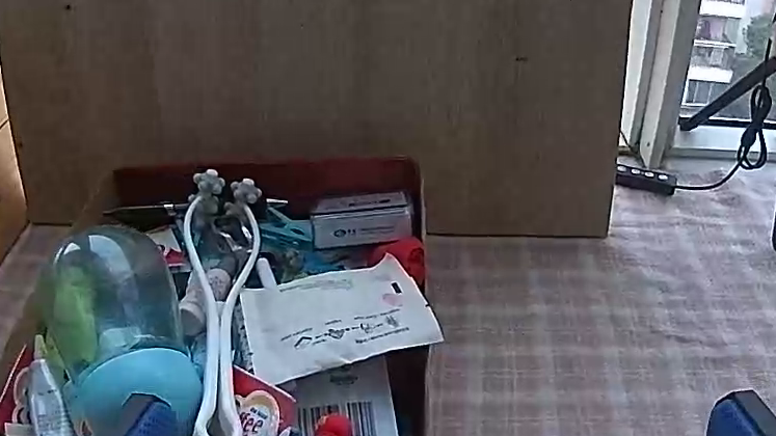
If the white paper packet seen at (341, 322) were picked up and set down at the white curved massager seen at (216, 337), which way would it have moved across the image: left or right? Left
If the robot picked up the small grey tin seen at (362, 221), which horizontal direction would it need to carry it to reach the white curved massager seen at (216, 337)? Left
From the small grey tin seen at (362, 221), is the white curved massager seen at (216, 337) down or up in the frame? Down
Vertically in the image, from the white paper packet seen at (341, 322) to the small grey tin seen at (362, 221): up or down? Up
